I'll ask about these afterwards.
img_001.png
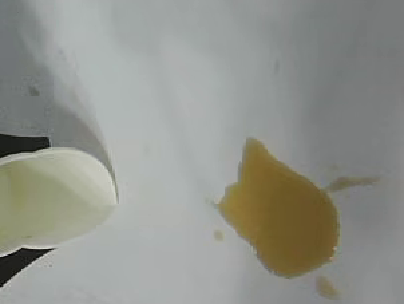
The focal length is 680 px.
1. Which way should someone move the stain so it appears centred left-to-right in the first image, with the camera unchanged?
left
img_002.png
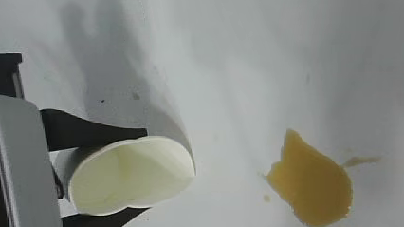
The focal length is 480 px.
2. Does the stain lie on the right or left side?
right
